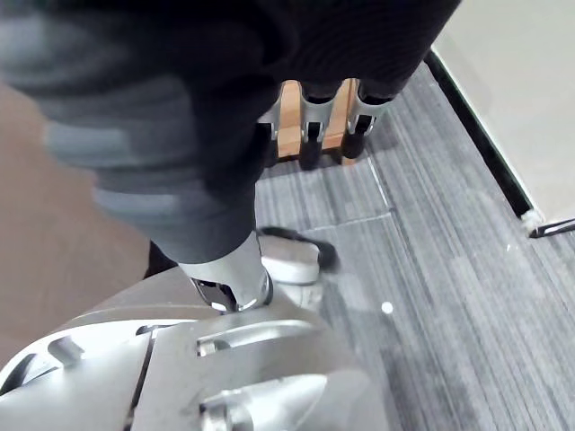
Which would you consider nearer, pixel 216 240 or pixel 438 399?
pixel 216 240

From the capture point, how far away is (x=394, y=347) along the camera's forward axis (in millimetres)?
550

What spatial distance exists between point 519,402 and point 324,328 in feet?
2.12

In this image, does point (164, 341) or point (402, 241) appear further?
point (402, 241)

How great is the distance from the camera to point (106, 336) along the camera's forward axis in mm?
115

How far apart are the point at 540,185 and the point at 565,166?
65 mm

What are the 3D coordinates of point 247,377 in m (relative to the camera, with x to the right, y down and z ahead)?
(-0.010, 0.046, 0.081)

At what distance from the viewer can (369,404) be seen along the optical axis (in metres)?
0.12

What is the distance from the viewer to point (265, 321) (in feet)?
0.32

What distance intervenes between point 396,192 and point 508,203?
23.2cm

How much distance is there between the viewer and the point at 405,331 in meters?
0.56

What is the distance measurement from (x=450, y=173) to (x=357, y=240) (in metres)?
0.29

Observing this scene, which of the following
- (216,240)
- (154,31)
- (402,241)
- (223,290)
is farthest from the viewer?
(402,241)

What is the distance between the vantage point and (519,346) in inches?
21.18

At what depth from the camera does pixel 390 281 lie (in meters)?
0.61

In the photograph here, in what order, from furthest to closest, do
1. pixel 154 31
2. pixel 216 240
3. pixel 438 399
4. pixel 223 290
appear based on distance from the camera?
pixel 438 399 > pixel 223 290 > pixel 216 240 > pixel 154 31

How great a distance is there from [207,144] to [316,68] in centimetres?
3.8

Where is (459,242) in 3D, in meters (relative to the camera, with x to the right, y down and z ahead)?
(0.425, 0.041, 0.644)

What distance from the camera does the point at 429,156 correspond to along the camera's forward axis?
2.343 ft

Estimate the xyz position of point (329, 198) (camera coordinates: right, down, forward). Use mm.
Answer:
(128, -70, 714)

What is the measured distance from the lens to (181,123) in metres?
0.05

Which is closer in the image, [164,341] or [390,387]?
[164,341]
